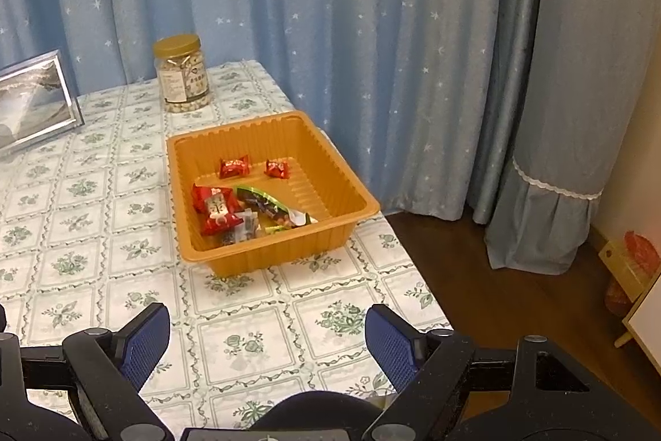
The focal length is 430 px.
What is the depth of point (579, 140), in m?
1.026
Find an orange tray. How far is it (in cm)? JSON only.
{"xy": [324, 188], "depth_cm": 56.5}
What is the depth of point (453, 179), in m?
1.496
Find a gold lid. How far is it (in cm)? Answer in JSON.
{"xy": [177, 46], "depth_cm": 76.8}
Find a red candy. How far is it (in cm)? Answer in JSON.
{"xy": [276, 167], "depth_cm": 61.8}
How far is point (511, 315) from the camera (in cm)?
125.6
